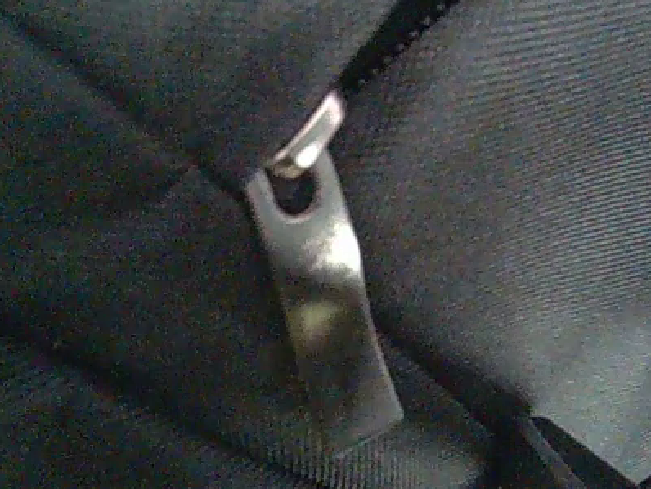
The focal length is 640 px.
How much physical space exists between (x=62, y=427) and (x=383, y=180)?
0.05 metres

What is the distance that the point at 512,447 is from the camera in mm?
81

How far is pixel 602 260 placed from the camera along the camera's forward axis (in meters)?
0.11

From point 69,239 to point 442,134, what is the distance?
0.05m

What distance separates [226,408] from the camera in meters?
0.08

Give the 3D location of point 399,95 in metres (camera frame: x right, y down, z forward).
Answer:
(0.010, -0.019, 0.082)

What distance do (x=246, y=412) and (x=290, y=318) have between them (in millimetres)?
14

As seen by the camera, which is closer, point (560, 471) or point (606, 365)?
point (560, 471)

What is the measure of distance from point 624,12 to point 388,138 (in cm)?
4.2

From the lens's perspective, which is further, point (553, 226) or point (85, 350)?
point (553, 226)

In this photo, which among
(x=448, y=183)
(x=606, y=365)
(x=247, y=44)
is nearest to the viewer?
(x=247, y=44)

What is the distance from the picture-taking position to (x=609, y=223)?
4.15 inches

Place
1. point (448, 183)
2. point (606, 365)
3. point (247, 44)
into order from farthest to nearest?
point (606, 365)
point (448, 183)
point (247, 44)

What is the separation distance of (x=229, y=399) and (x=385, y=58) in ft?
0.16

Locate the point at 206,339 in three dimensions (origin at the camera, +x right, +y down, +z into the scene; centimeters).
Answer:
(-1.4, 1.2, 7.9)

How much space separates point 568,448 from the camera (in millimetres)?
80

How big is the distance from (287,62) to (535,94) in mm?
39

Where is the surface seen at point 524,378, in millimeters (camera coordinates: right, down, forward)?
(33, 22, 106)

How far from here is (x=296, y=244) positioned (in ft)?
0.26

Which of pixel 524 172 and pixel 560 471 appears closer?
pixel 560 471

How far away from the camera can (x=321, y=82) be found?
74mm

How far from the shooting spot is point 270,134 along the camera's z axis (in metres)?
0.07

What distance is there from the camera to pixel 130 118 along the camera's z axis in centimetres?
6.7
